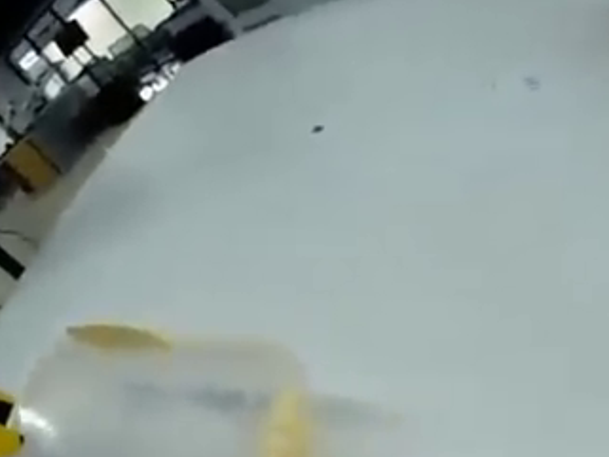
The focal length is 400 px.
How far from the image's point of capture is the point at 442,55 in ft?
1.290

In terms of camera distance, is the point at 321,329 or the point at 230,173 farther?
the point at 230,173

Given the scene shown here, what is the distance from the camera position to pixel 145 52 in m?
4.427

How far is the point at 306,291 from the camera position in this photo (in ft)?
0.803

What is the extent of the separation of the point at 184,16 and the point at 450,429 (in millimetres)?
4981

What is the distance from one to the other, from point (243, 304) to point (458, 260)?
0.455 feet

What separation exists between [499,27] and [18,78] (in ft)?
19.168

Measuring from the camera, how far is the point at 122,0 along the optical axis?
4.208 m

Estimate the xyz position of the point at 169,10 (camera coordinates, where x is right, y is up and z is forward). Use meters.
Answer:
(-1.515, 2.906, 4.445)

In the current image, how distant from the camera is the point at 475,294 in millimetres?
194

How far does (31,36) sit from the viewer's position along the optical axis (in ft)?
13.553

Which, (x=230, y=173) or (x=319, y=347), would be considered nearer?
(x=319, y=347)

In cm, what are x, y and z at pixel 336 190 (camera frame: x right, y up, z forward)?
(2.5, 2.9, 30.2)

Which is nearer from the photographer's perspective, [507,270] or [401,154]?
[507,270]

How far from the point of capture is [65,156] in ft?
13.874

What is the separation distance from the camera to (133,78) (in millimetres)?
4489

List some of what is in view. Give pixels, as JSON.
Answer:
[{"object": "container", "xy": [156, 438]}]

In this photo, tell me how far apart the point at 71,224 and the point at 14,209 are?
4.935 meters
